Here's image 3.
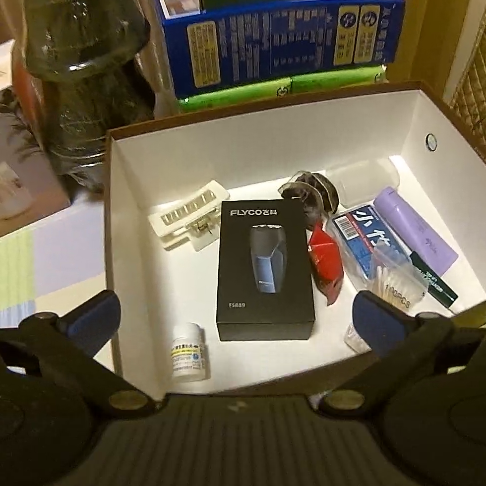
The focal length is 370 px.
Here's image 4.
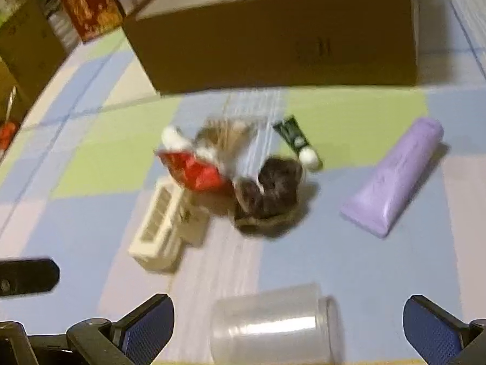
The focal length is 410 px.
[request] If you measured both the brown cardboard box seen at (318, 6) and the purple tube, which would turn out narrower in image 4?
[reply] purple tube
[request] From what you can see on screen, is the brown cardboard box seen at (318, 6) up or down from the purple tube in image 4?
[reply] up
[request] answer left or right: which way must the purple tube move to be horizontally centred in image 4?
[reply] left
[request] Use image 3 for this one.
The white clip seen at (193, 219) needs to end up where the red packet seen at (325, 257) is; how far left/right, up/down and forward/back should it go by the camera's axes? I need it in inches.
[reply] 4.7 right, 1.3 down, 1.7 back
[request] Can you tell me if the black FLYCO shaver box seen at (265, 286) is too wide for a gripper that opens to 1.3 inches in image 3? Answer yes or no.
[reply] Yes
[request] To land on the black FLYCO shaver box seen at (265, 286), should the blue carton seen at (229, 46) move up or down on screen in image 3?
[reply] down
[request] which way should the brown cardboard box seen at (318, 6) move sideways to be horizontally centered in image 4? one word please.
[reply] left
